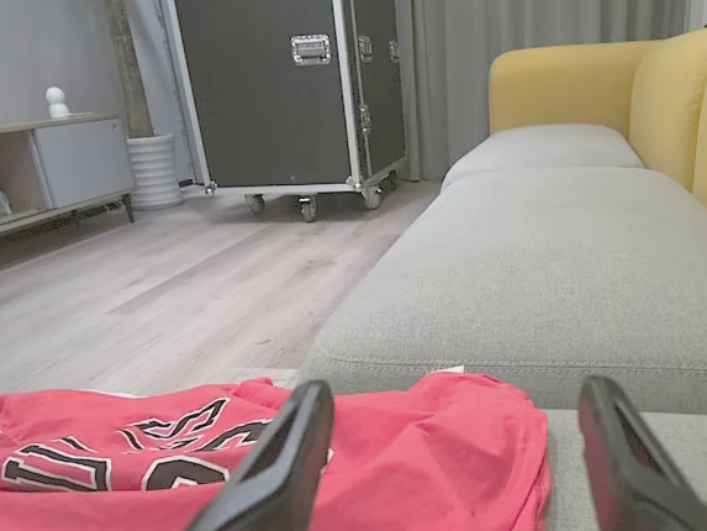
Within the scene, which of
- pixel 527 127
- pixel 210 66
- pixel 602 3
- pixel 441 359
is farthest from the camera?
pixel 602 3

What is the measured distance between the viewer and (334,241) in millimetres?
2402

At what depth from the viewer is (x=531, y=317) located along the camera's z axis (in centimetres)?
58.7

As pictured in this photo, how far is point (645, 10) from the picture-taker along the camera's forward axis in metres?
3.118

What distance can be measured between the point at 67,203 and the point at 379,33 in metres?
1.550

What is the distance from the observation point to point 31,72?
303.5 cm

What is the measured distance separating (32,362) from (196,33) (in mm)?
1612

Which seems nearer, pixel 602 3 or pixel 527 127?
pixel 527 127

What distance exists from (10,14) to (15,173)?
77.9cm

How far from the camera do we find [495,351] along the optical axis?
1.839 ft

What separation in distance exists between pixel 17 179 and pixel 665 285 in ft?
8.679

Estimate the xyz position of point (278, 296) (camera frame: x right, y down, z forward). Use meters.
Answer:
(-0.216, 0.096, 1.841)

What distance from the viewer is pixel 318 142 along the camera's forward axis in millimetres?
2659

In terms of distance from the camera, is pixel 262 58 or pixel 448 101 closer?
pixel 262 58

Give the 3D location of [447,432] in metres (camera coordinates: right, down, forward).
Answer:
(0.049, 0.088, 0.310)

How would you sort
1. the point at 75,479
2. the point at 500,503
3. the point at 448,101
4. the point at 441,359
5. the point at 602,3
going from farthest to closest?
1. the point at 448,101
2. the point at 602,3
3. the point at 441,359
4. the point at 75,479
5. the point at 500,503

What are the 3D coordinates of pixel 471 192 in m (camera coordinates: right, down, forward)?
(0.236, -0.146, 1.224)

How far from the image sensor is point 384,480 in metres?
0.249

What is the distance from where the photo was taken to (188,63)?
2.730m

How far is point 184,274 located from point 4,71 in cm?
142.5

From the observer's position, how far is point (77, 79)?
329.6 cm

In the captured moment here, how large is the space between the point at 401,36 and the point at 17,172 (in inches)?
78.12

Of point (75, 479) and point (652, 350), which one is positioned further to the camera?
point (652, 350)
